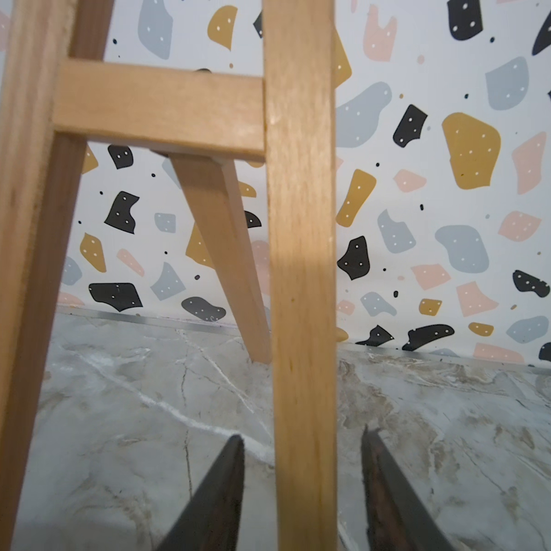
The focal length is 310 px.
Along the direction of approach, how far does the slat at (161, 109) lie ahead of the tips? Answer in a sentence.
Along the tool axis, the slat at (161, 109) sits beyond the tool tip by 31 mm.
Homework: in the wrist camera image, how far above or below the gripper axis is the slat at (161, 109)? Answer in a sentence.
The up/down move of the end effector in its own frame that lines it up with the slat at (161, 109) is 87 mm up.
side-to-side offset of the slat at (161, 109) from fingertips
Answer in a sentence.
Seen from the wrist camera, the slat at (161, 109) is offset from the fingertips by 40 mm left.
